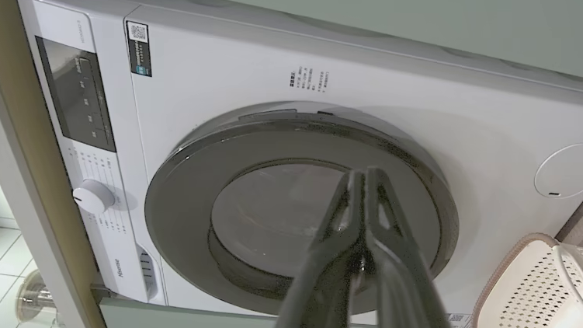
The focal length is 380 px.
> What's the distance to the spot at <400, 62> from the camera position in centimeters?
44.5 cm
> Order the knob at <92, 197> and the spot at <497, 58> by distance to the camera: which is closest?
The spot at <497, 58>
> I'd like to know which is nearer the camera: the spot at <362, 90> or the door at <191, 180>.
The spot at <362, 90>
